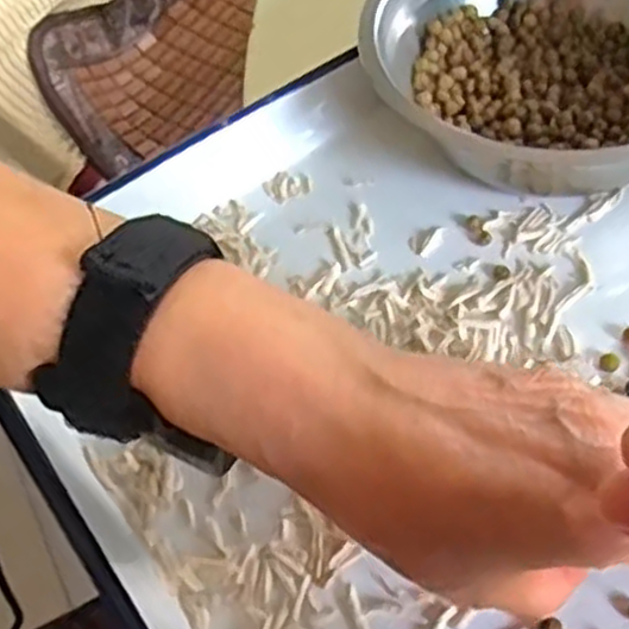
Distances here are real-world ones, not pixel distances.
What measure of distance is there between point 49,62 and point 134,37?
138mm

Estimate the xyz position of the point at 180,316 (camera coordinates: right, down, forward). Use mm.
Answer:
(-36, 1, 229)

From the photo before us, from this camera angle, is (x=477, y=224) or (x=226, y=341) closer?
(x=226, y=341)

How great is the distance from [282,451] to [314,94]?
0.775 ft

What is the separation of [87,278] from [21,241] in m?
0.022

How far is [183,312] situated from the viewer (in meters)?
0.230

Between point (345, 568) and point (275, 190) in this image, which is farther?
point (275, 190)

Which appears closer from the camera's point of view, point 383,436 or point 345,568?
point 383,436

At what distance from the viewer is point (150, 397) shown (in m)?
0.228

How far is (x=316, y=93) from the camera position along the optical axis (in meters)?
0.411

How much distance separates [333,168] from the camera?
1.367ft

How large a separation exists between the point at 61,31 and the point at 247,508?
2.158 feet

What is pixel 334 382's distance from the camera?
0.743 feet

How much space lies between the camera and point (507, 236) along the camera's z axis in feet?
1.217

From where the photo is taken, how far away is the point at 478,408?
0.231 m

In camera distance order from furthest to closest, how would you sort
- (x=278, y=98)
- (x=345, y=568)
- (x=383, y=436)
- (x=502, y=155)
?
(x=278, y=98) → (x=502, y=155) → (x=345, y=568) → (x=383, y=436)

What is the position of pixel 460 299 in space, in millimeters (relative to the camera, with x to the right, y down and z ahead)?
(62, -7, 353)

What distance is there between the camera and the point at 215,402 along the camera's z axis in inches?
8.78

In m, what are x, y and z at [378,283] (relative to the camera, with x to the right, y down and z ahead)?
(0.028, -0.013, 0.365)

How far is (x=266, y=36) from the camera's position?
486 mm

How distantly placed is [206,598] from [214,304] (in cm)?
12.9

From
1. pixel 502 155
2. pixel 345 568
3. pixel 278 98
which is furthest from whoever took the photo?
pixel 278 98

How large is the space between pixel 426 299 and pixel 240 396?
15.2 centimetres
